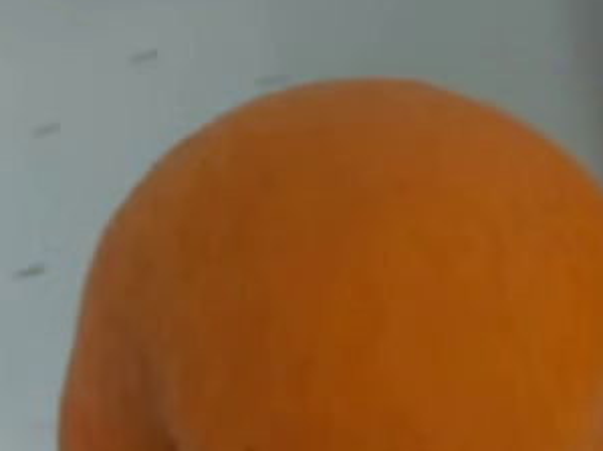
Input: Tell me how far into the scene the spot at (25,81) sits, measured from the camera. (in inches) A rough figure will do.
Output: 12 in
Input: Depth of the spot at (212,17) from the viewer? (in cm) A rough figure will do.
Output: 30 cm
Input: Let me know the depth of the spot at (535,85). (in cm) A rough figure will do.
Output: 30 cm
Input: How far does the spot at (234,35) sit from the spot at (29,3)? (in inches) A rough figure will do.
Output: 2 in
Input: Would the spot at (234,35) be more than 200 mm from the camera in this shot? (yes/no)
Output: Yes
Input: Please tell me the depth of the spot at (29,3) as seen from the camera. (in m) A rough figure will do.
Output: 0.30 m
